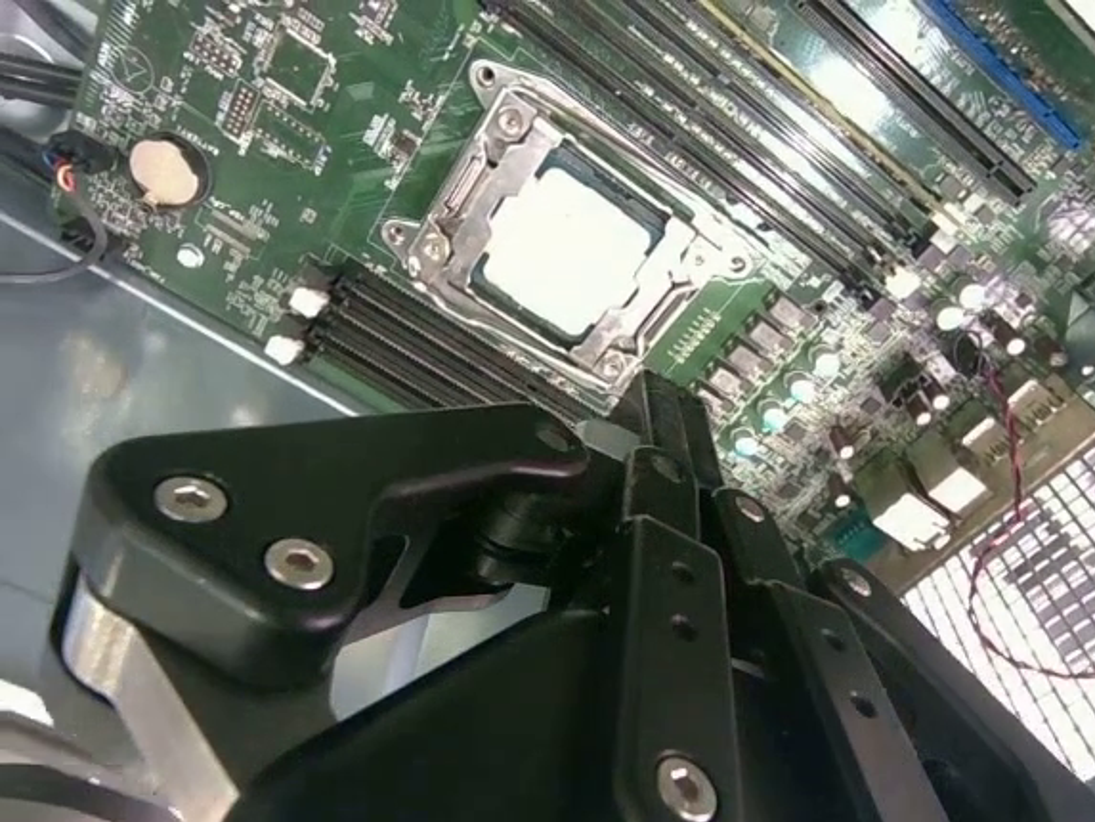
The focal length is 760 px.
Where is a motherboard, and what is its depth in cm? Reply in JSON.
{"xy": [837, 215], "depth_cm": 23.5}
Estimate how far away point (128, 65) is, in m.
0.218
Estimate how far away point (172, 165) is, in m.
0.227
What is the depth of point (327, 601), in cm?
6.9
